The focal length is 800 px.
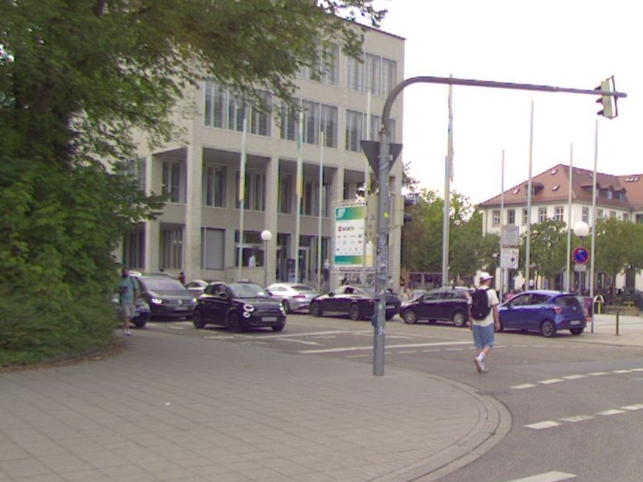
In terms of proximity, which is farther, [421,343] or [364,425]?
[421,343]

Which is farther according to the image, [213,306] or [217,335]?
[213,306]

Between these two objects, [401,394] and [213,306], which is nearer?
[401,394]

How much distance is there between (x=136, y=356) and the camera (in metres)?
15.8

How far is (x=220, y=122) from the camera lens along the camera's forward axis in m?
51.8

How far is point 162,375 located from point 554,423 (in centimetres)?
621

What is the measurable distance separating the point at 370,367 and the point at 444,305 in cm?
1560

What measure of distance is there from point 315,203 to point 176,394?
51971 mm

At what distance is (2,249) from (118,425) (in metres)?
7.20

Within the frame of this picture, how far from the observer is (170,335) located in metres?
22.6

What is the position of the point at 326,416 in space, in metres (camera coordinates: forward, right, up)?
(9.17, 0.07, -1.93)

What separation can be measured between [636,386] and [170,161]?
46.9 meters

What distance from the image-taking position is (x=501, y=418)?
30.3 feet

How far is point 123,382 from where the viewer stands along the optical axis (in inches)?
449

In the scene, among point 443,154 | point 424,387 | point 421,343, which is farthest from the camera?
point 443,154

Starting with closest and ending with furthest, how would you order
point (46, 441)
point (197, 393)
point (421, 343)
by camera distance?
point (46, 441) < point (197, 393) < point (421, 343)

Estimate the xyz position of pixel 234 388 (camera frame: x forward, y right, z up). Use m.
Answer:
(11.23, -1.15, -1.96)

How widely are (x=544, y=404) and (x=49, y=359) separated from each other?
8.10m

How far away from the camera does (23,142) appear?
19.4 meters

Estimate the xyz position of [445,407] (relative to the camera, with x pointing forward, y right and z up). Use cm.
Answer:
(1012, 160, -207)

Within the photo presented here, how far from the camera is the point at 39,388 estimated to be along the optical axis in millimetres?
10511

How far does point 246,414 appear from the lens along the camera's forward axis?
913cm

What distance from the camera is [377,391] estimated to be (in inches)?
452
